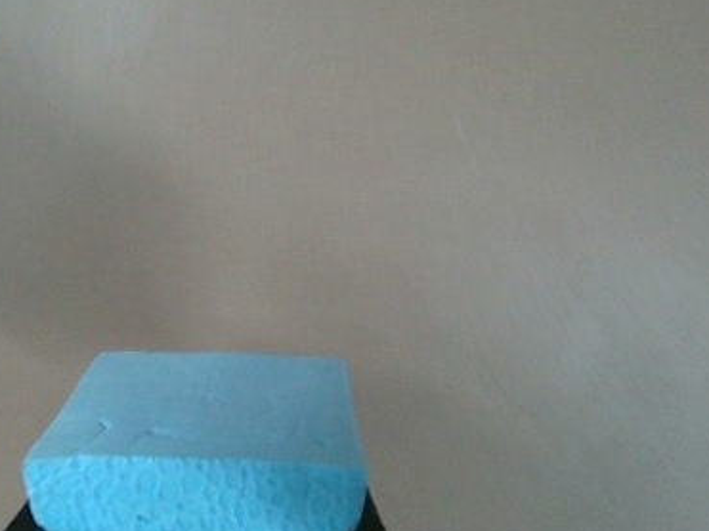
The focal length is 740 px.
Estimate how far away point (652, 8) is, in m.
0.26
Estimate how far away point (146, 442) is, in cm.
13.2
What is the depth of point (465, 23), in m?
0.27
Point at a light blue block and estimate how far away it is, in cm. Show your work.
Location: (197, 480)
Edges: (41, 524), (354, 524)
Apparent size = 354 - 41 = 313 px
True size ≈ 5.5 cm
Distance = focal length * true size / apparent size = 740 * 5.5 / 313 = 13.0 cm
